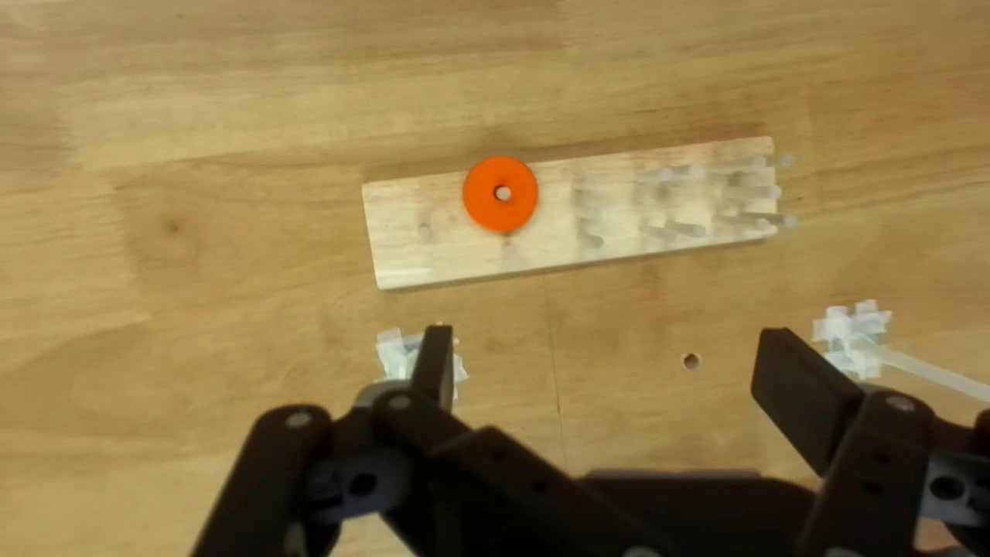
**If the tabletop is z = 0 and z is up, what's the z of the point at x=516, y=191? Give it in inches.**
0.7 inches

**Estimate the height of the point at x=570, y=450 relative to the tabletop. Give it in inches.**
0.0 inches

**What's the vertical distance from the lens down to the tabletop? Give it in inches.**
11.6 inches

